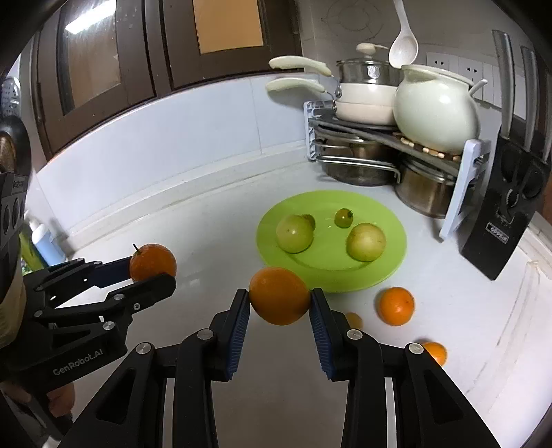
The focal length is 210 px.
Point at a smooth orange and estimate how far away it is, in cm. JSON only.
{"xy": [278, 295], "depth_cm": 10.8}
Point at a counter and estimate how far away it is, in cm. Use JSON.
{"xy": [207, 241], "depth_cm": 33.9}
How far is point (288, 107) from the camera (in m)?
0.456
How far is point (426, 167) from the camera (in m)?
0.279
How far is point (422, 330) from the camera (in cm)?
18.0
